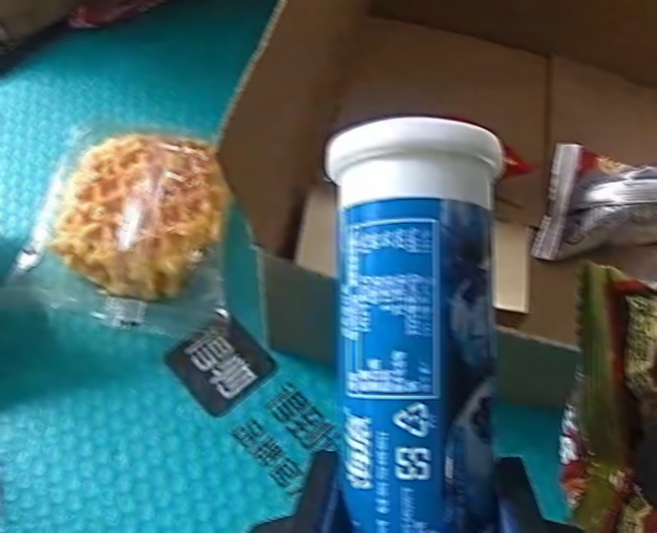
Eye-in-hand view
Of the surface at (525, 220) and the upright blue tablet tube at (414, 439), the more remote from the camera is the surface at (525, 220).
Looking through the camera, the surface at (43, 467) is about 238 mm away.
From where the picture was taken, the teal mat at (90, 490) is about 235 mm away.
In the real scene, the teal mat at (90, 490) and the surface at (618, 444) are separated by 207 mm, point to point.
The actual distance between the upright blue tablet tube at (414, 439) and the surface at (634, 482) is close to 58 mm.
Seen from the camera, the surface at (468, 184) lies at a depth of 105 mm.
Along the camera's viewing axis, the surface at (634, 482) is 116 mm out.
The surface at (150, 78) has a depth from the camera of 347 mm.
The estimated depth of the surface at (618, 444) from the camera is 117 mm.
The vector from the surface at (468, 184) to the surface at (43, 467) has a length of 221 mm.
